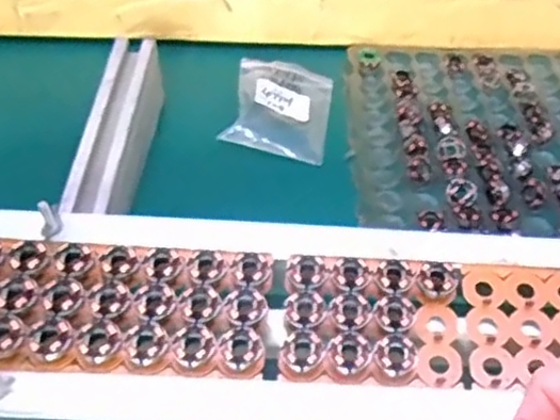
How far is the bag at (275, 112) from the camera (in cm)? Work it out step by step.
Edge pixels: (218, 135), (322, 163)
Actual size ≈ 9.8 cm
Size in pixels = √((322 - 218)² + (163 - 135)²) = 108 px
Focal length ≈ 710 px
Depth = focal length × actual size / size in pixels = 710 × 9.8 / 108 = 64.4 cm
